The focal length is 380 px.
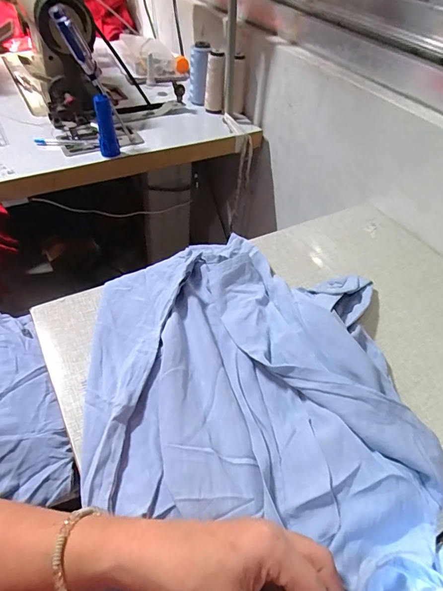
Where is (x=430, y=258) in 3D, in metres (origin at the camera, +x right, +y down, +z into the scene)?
(0.305, -0.054, 0.552)

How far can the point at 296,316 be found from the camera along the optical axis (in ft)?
1.32

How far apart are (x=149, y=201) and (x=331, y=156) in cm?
40.9

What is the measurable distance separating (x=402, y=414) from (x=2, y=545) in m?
0.32

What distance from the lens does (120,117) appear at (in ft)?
2.60

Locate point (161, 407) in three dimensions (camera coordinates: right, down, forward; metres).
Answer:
(-0.055, 0.103, 0.346)

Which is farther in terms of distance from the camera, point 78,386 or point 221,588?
point 78,386

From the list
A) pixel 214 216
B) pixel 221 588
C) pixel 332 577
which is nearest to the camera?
pixel 221 588

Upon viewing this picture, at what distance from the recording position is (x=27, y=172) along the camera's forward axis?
0.62 meters

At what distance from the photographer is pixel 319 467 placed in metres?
0.31

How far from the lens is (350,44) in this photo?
0.60m

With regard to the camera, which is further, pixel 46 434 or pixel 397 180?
pixel 397 180

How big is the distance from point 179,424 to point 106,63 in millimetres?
1005

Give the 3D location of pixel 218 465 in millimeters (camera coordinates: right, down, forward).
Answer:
(-3, 138, 307)

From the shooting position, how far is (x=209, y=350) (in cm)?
39.7

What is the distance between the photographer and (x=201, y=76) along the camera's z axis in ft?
2.71

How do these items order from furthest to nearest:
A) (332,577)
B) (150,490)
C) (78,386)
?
1. (78,386)
2. (150,490)
3. (332,577)

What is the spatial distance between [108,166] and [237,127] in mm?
296

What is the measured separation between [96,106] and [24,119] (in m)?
0.21

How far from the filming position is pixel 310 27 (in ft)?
2.34

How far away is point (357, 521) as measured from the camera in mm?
274

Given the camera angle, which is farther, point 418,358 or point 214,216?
point 214,216

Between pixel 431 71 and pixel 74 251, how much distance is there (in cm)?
127.8
